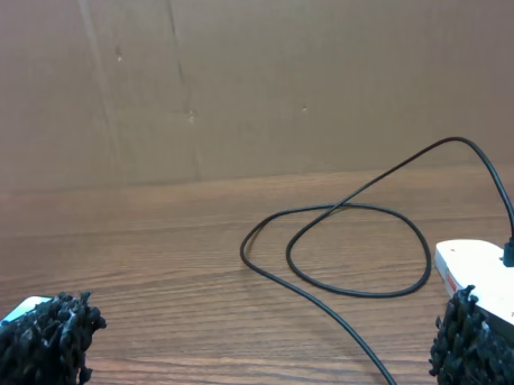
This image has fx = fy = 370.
Prompt: Robot, how far forward along the tool axis is the black plug from your fingertips in centimetres? Round it. Reply in plain English.
Response: The approach depth from the fingertips to the black plug is about 17 cm.

Prompt: so is the black plug left of the tool tip or what
Response: No

